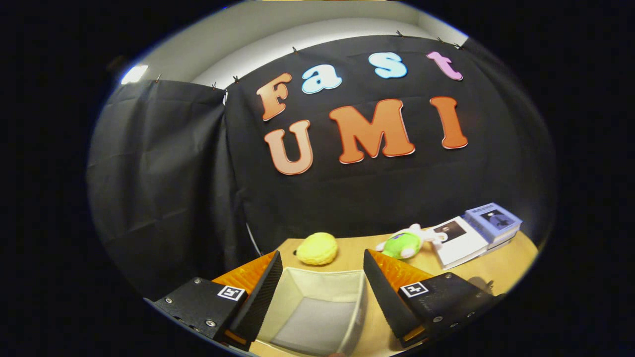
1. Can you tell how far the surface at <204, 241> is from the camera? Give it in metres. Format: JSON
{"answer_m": 0.675}
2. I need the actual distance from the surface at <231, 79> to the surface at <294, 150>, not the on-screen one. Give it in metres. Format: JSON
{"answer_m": 1.119}
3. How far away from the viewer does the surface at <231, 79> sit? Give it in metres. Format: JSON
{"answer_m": 0.984}
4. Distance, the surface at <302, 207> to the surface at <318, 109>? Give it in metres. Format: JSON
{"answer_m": 0.616}
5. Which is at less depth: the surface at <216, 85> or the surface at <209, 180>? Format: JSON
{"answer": "surface at <209, 180>"}
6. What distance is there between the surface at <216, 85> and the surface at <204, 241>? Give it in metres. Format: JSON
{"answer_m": 1.612}
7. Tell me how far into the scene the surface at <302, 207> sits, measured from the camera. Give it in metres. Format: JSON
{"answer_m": 0.899}
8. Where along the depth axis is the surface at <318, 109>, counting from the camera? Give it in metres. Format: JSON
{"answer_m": 0.757}
